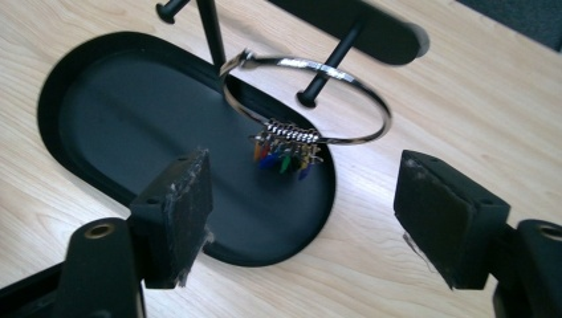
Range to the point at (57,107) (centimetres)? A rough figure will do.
29 cm
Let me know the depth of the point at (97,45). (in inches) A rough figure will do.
11 in
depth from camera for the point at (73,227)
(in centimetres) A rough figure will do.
27 cm
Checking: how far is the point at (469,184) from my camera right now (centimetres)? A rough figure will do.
7 cm
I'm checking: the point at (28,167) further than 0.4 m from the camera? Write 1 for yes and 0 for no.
0
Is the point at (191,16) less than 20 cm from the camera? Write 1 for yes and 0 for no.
0
